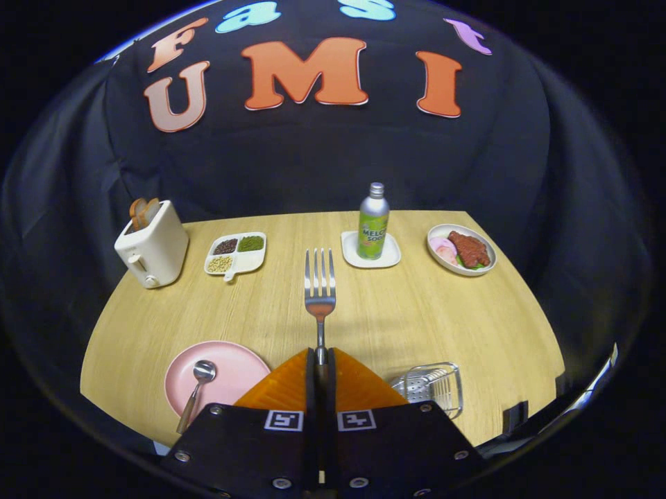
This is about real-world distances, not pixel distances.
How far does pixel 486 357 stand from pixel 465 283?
0.692ft

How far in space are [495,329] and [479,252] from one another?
0.767ft

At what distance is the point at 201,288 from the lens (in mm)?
464

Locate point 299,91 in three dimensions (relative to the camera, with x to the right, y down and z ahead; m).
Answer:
(-0.085, -0.511, 0.482)

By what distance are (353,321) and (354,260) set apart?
7.25 inches

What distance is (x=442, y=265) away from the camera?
50.5 centimetres

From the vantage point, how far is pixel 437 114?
20.32 inches

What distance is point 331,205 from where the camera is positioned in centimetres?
78.4

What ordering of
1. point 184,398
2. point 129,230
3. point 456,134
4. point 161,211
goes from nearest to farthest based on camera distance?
point 184,398
point 129,230
point 161,211
point 456,134

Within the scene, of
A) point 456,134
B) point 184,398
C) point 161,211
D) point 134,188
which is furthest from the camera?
point 134,188

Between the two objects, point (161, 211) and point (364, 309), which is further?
point (161, 211)

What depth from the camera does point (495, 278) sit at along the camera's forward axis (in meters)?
0.46

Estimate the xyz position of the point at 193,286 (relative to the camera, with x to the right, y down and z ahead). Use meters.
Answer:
(-0.336, 0.100, 0.467)

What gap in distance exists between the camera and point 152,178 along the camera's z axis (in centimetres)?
67.8

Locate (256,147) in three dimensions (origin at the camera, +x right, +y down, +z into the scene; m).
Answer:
(-0.236, -0.374, 0.621)

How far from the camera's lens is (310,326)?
1.286ft

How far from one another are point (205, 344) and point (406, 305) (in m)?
0.39

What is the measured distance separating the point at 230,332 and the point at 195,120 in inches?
28.74

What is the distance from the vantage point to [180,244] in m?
0.54

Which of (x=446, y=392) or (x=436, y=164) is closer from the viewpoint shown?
(x=446, y=392)

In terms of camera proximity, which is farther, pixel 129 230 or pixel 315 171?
pixel 315 171

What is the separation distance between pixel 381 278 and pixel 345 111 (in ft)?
1.74

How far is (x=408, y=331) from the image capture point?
370mm
